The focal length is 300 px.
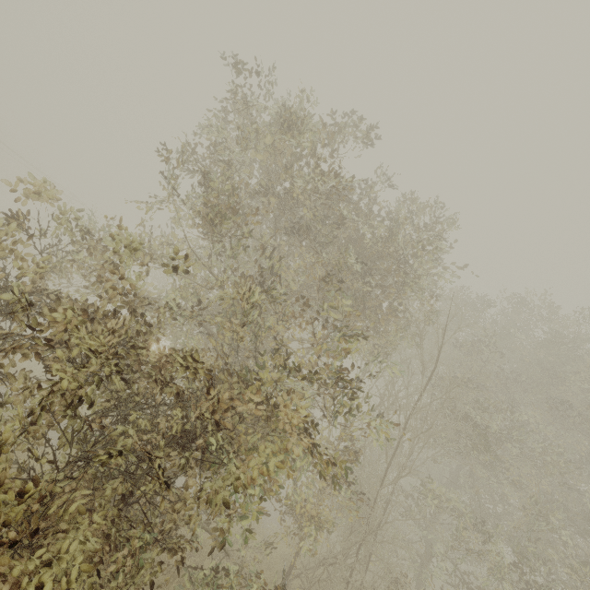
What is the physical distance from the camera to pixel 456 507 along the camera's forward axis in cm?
1036

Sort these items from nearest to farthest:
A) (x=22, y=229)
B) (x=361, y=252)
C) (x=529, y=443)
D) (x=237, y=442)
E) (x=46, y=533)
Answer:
(x=46, y=533)
(x=237, y=442)
(x=22, y=229)
(x=361, y=252)
(x=529, y=443)

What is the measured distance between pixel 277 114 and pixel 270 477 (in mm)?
7686

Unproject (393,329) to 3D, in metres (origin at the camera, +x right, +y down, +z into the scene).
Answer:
(2.72, 0.96, 8.17)

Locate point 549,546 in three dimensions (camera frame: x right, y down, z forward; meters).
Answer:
(8.42, 8.30, 9.75)

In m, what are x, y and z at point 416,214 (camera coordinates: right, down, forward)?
(3.44, -2.29, 8.38)

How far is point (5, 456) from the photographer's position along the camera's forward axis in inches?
87.8

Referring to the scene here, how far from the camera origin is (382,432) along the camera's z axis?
210 inches

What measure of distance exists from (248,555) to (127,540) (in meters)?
9.50

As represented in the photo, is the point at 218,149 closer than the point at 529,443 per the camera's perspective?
Yes

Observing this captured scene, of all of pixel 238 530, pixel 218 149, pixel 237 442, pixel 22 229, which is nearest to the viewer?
pixel 237 442

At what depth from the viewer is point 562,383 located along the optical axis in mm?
11242

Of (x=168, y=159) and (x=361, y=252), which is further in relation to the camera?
(x=361, y=252)

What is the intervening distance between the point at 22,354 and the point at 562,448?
14298 millimetres

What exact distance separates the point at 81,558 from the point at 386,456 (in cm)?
774

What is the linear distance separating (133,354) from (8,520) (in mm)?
2045

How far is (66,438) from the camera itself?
3402 millimetres

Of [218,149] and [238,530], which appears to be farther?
[238,530]

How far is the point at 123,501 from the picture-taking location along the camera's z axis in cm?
364

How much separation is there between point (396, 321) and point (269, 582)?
10.4 m

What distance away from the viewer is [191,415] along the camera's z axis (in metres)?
3.79

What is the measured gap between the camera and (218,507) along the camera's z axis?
334 cm

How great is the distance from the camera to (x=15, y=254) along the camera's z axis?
3672 millimetres
